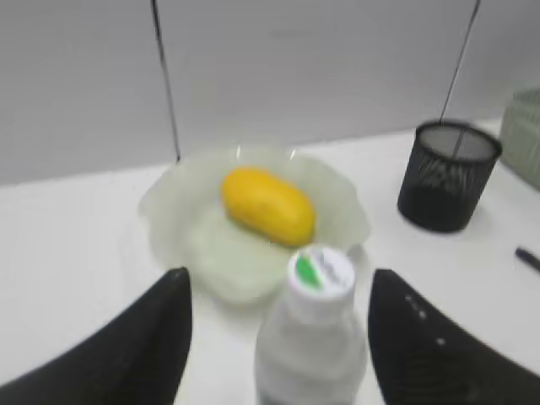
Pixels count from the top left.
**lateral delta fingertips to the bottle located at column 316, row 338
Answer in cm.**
1.8 to the right

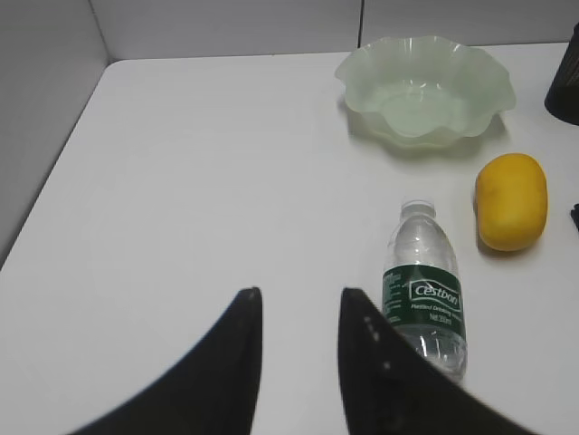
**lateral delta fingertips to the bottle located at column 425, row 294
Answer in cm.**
9.9 to the right

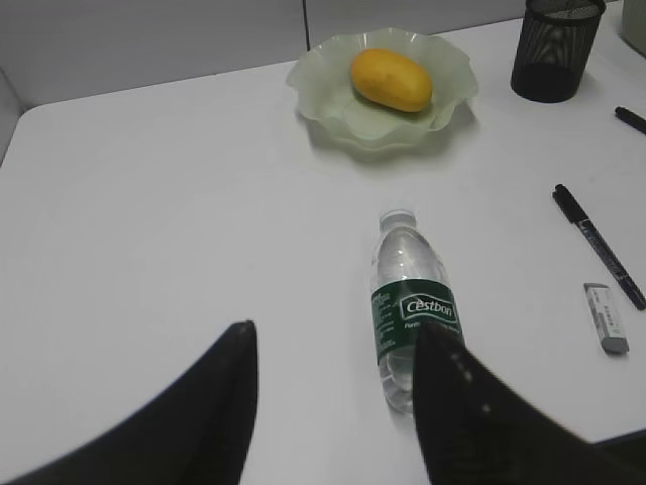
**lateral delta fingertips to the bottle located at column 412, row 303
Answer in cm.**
5.8 to the right

